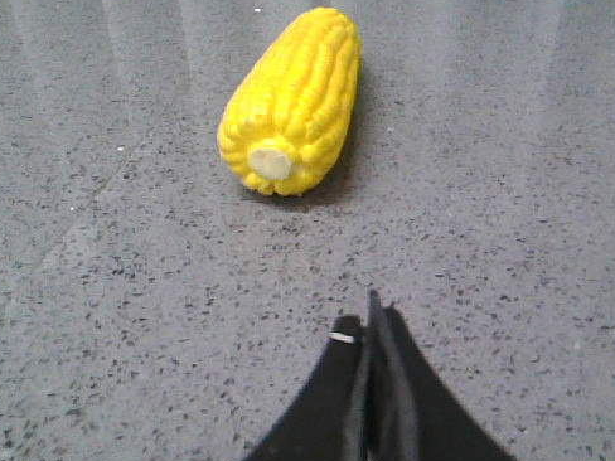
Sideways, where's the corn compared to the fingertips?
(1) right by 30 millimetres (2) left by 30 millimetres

2

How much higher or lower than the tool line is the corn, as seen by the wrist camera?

Up by 19 millimetres

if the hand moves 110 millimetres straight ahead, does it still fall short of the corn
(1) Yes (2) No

1

